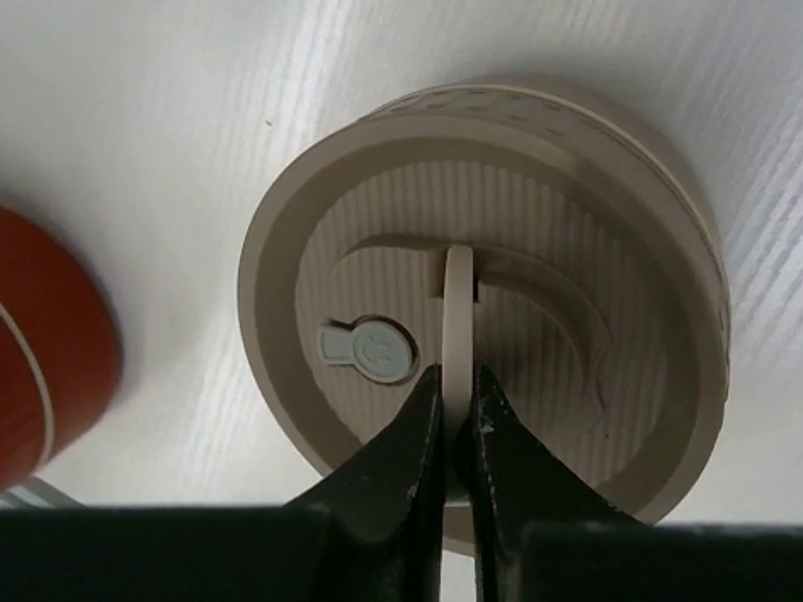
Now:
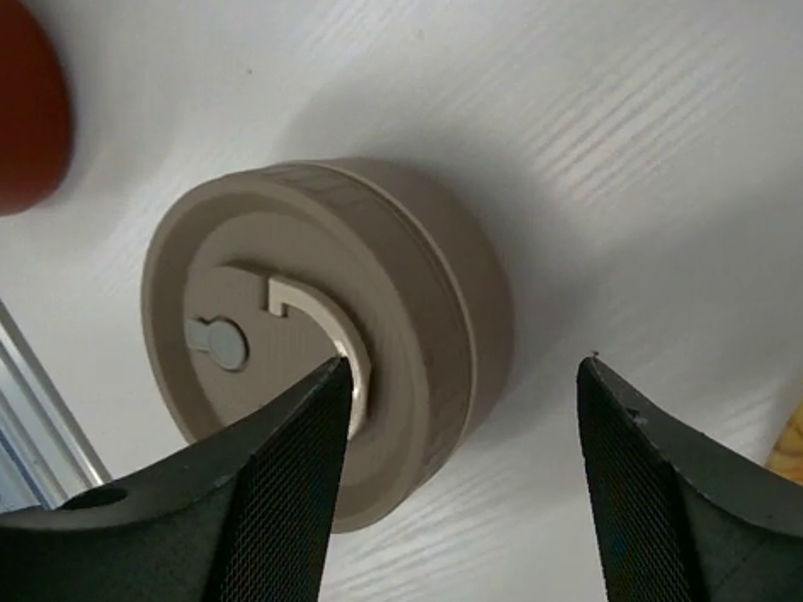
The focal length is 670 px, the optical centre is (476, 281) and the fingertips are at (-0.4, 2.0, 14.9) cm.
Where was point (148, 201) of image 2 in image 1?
[224, 336]
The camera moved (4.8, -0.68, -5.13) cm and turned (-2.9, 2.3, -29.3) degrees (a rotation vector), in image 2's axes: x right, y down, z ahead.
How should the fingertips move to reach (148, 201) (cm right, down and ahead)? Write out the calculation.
Same point in image 1: (224, 336)
Lens distortion: small
Corrected for the turn = (224, 336) rotated by (2.9, -2.3, 29.3) degrees = (207, 165)
Disparity in x = 207 − 148 = 59 px
Pixels from centre = 207 − 476 = -269 px
Depth = (focal length × move right − pixels from centre × move ahead) ÷ disparity = (670 × 4.8 − (-269) × (-5.13)) ÷ 59 = (3216 − 1379.97) ÷ 59 = 1836.03 ÷ 59 = 31.1 cm
Right of the camera = (x − centre x) × depth ÷ focal length = (148 − 476) × 31.1 ÷ 670 = -15.2 cm
Down from the camera = (y − centre y) × depth ÷ focal length = (201 − 281) × 31.1 ÷ 670 = -3.7 cm
Offset = (right, down, depth) − fingertips = (-15.2, -3.7, 31.1) − (-0.4, 2.0, 14.9) = (-14.8, -5.7, 16.2) cm
Would the fingertips close on that exact spot? no
